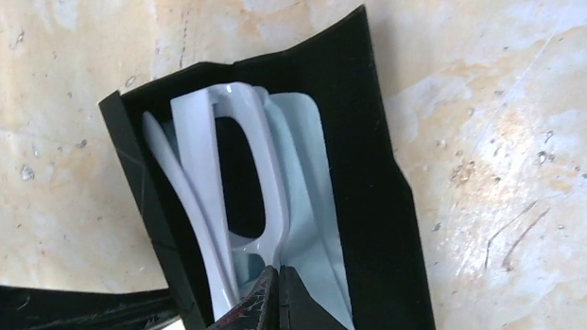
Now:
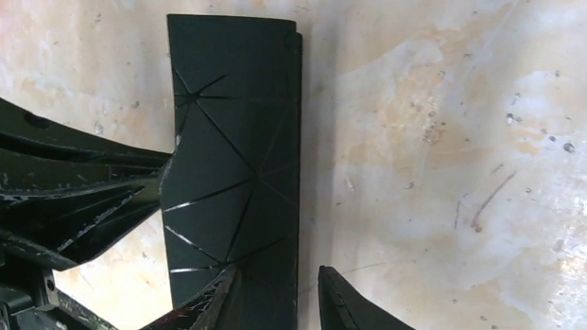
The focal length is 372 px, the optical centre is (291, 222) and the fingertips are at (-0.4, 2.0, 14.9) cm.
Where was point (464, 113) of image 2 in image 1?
[494, 152]
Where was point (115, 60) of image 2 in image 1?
[49, 90]
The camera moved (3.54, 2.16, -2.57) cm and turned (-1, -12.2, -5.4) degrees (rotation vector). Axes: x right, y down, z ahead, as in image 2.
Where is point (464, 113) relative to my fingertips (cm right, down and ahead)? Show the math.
Match in image 1: (494, 152)
Lens distortion: small
With the camera's turn undone = (494, 152) rotated by (1, 12.2, 5.4) degrees = (621, 160)
Parallax in x = 621 - 464 = 157 px
Pixels from centre = 621 - 291 = 330 px
Depth = (focal length * move right - pixels from centre * move ahead) / parallax = (372 * 3.54 - 330 * (-2.57)) / 157 = (1316.88 - (-848.1)) / 157 = 2164.98 / 157 = 13.8 cm
Right of the camera = (x - centre x) * depth / focal length = (464 - 291) * 13.8 / 372 = 6.4 cm
Down from the camera = (y - centre y) * depth / focal length = (113 - 222) * 13.8 / 372 = -4.0 cm
Offset = (right, down, depth) - fingertips = (6.4, -4.0, 13.8) - (-0.4, 2.0, 14.9) = (6.8, -6.0, -1.1) cm
Is that point where the fingertips would close? no
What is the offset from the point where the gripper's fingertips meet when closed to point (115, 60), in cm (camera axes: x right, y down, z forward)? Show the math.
Match in image 1: (49, 90)
Lens distortion: small
With the camera's turn undone = (49, 90) rotated by (1, 12.2, 5.4) degrees = (160, 80)
Parallax in x = 160 - 115 = 45 px
Pixels from centre = 160 - 291 = -131 px
Depth = (focal length * move right - pixels from centre * move ahead) / parallax = (372 * 3.54 - (-131) * (-2.57)) / 45 = (1316.88 - 336.67) / 45 = 980.21 / 45 = 21.8 cm
Right of the camera = (x - centre x) * depth / focal length = (115 - 291) * 21.8 / 372 = -10.3 cm
Down from the camera = (y - centre y) * depth / focal length = (60 - 222) * 21.8 / 372 = -9.5 cm
Offset = (right, down, depth) - fingertips = (-10.3, -9.5, 21.8) - (-0.4, 2.0, 14.9) = (-9.9, -11.5, 6.9) cm
Is that point where the fingertips would close? no
